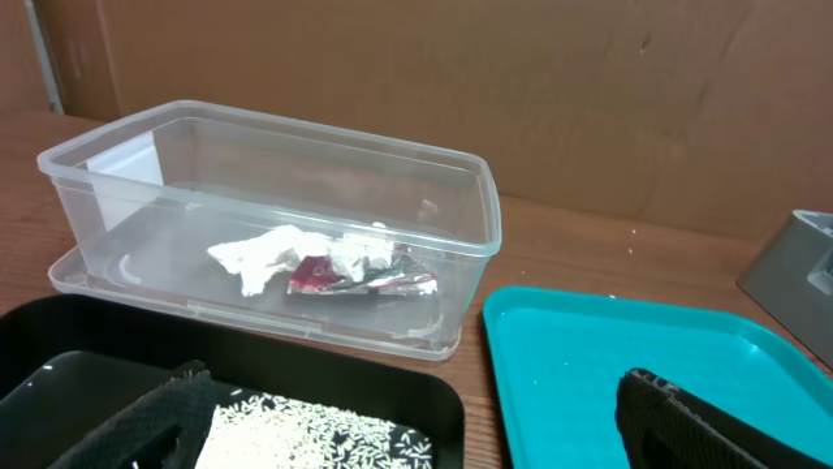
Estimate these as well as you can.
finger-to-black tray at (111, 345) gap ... 10.4 inches
